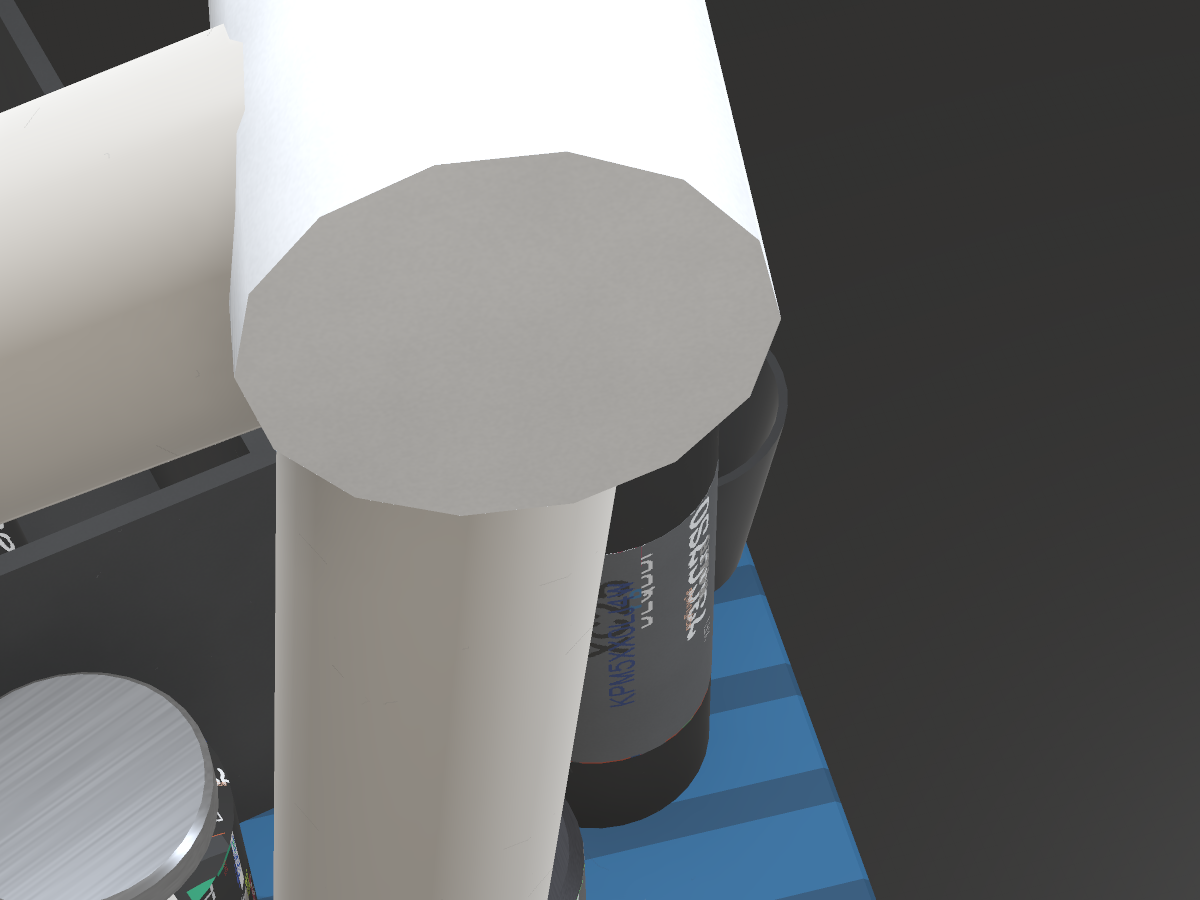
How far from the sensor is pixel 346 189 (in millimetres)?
309

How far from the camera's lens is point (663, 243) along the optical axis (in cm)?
32.0

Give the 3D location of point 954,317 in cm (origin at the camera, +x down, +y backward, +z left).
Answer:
(-11.2, -224.6, -30.0)

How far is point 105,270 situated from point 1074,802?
1.692 metres

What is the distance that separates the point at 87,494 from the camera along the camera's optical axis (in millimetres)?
941

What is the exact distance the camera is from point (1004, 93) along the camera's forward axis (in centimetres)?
241.3

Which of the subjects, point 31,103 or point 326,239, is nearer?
point 326,239

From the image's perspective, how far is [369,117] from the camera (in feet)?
1.029

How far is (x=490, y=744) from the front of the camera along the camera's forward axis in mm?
424

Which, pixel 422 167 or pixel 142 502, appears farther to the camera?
pixel 142 502

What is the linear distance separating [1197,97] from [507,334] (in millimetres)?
2171

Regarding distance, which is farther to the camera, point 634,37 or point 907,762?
point 907,762

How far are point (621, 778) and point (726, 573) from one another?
0.104m

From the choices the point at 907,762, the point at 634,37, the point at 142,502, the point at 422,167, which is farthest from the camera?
the point at 907,762

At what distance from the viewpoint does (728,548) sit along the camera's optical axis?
891mm

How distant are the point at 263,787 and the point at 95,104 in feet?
1.748

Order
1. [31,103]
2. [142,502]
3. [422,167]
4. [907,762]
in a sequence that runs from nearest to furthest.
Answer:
[422,167], [31,103], [142,502], [907,762]

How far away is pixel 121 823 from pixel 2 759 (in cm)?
4.0

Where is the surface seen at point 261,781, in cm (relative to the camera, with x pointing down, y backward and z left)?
(10.6, -84.9, 10.8)

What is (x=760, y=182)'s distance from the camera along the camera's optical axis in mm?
2348

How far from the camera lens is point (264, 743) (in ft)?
2.738

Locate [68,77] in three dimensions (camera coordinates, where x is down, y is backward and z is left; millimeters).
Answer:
(-343, -2443, 490)

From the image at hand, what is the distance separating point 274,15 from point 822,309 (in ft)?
6.344
